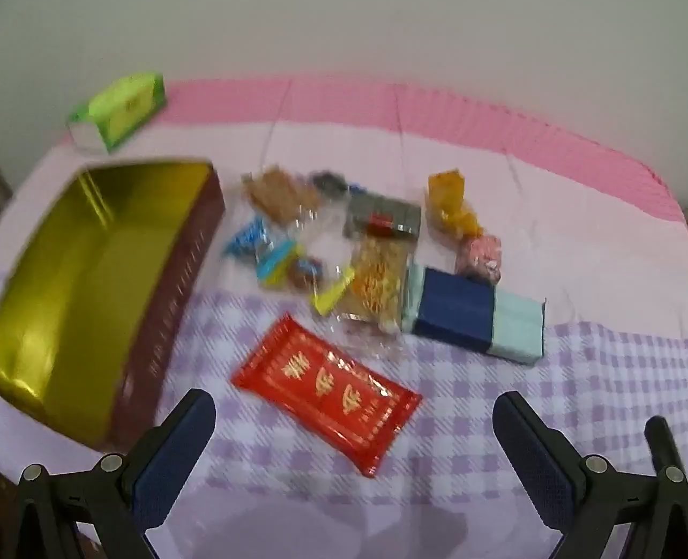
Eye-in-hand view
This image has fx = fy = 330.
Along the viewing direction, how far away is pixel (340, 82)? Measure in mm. 431 millimeters.
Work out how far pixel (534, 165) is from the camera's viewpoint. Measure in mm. 356 millimeters.
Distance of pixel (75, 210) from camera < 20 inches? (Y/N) Y.
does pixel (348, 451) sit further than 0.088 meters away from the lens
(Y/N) Y.
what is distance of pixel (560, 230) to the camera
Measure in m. 0.290 meters.
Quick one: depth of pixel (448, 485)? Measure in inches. 6.3 inches.
